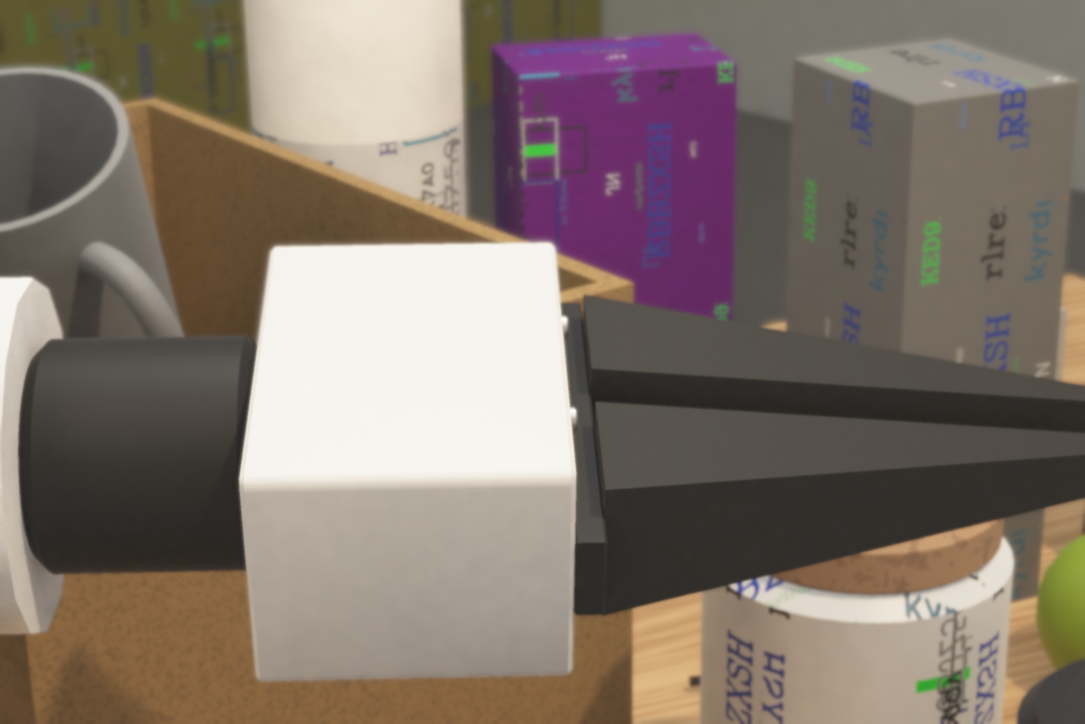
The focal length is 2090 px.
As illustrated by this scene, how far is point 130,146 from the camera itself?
2.037 ft

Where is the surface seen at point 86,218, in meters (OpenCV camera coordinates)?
(-0.132, -0.042, 0.604)

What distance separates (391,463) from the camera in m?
0.381

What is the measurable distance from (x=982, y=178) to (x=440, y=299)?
1.115 ft

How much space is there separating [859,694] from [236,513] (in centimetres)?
21.2

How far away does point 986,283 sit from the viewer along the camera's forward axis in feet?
2.410

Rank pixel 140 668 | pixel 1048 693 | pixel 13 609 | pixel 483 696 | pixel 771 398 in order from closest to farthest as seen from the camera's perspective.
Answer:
1. pixel 13 609
2. pixel 771 398
3. pixel 1048 693
4. pixel 140 668
5. pixel 483 696

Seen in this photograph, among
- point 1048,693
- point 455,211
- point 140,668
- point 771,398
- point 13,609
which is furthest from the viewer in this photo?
point 455,211

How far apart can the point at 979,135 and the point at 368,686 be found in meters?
0.284

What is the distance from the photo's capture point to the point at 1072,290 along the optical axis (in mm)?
1122

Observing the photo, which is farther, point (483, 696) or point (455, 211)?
point (455, 211)

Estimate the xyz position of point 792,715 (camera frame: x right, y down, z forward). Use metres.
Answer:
(0.067, 0.095, 0.558)

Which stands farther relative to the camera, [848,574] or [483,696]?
[483,696]

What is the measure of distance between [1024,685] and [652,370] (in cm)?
35.8

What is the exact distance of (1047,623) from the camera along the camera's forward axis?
0.712 m

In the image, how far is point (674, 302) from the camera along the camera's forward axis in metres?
0.918

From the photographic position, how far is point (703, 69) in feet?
2.896

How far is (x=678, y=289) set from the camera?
91.6 centimetres

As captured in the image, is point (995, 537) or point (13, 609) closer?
point (13, 609)

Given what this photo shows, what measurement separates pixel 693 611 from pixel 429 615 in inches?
15.92

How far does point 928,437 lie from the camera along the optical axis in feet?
1.369

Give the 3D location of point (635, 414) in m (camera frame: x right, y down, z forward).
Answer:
(0.018, 0.010, 0.413)

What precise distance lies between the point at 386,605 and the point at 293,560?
0.066 feet
